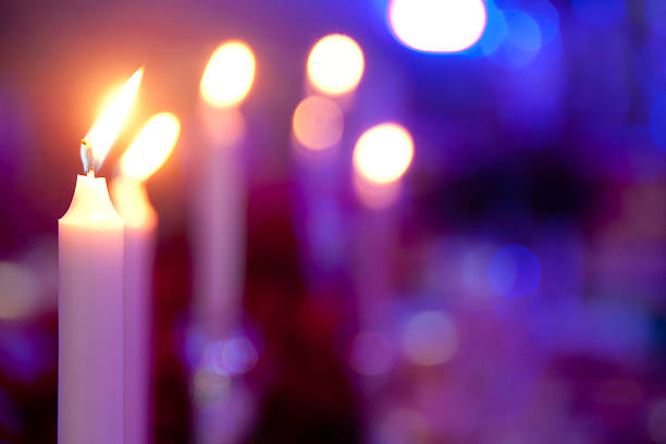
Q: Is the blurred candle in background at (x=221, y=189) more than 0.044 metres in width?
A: nope
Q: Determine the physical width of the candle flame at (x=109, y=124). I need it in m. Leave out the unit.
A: 0.008
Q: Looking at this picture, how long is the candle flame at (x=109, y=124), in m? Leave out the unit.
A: 0.039
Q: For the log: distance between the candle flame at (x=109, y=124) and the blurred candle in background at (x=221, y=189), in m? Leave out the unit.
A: 0.195
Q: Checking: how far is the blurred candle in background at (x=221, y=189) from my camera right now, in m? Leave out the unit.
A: 0.551
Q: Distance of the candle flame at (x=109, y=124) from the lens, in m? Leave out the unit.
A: 0.358
